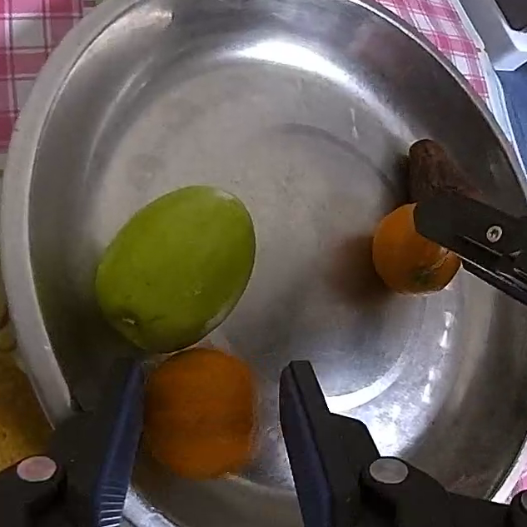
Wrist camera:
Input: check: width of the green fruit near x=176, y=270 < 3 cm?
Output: No.
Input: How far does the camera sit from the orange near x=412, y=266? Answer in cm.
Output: 17.8 cm.
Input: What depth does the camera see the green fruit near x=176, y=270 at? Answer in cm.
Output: 13.0 cm.
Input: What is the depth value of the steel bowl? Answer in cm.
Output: 20.3 cm.
